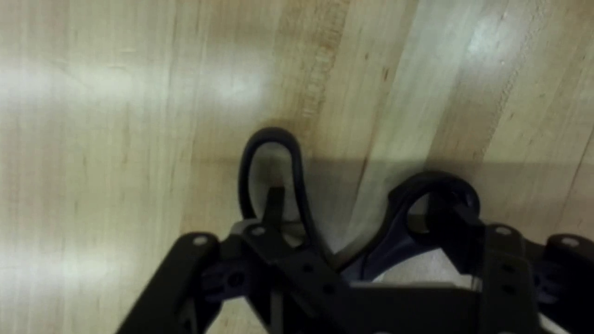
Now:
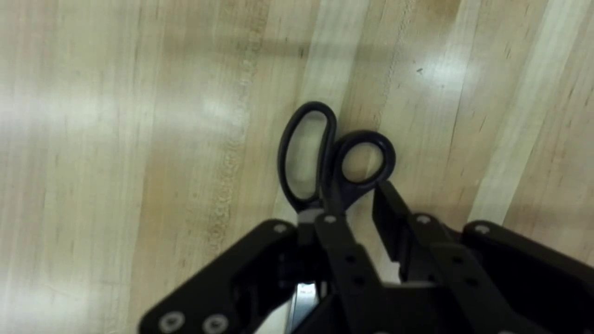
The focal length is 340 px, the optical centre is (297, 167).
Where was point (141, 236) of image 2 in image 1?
hidden
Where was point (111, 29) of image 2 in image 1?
[139, 47]
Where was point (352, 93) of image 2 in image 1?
[449, 125]
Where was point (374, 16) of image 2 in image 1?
[489, 23]
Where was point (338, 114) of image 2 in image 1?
[426, 152]
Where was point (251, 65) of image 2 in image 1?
[318, 90]
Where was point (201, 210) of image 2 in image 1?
hidden
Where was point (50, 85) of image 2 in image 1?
[66, 118]
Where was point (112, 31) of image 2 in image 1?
[139, 49]
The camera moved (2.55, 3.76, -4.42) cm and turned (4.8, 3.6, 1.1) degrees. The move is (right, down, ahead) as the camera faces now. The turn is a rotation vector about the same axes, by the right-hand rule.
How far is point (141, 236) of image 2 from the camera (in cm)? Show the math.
In image 1: hidden, so can't triangulate
Depth by eye ≈ 21.3 cm
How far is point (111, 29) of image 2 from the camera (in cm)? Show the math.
In image 1: (139, 47)
Lens distortion: small
Corrected for the turn = (139, 47) rotated by (-4.8, -3.6, -1.1) degrees = (115, 78)
Disparity in y = 78 − 29 = 49 px
Pixels from centre = 78 − 167 = -89 px
Depth = (focal length × move down − pixels from centre × move ahead) ÷ disparity = (340 × 3.76 − (-89) × (-4.42)) ÷ 49 = (1278.4 − 393.38) ÷ 49 = 885.02 ÷ 49 = 18.1 cm
